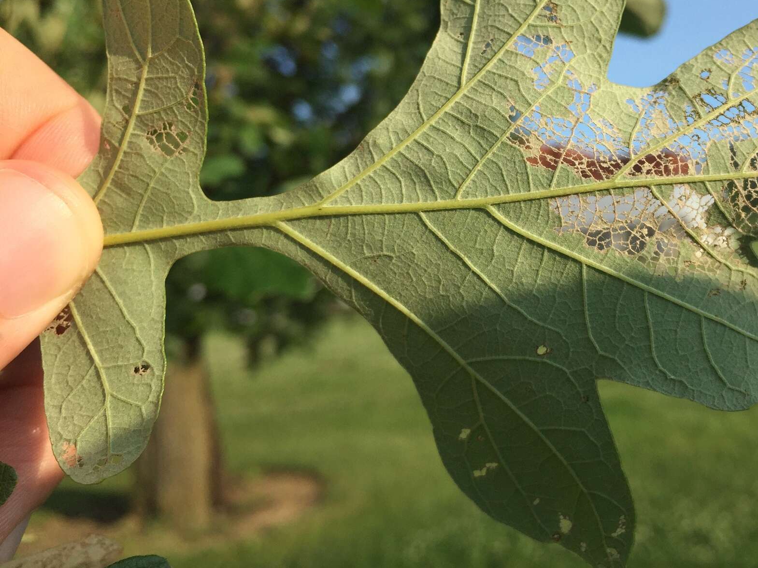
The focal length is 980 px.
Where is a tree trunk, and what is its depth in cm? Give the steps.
Location: (182, 448)
Edge pixels: (176, 526), (194, 338)
Apparent size = √((194 - 176)² + (526 - 338)²) = 189 px
Physical size ≈ 85.0 cm
Distance = focal length × physical size / apparent size = 980 × 85.0 / 189 = 440.7 cm
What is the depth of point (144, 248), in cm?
144.6
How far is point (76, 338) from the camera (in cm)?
144.1
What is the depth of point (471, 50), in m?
1.419
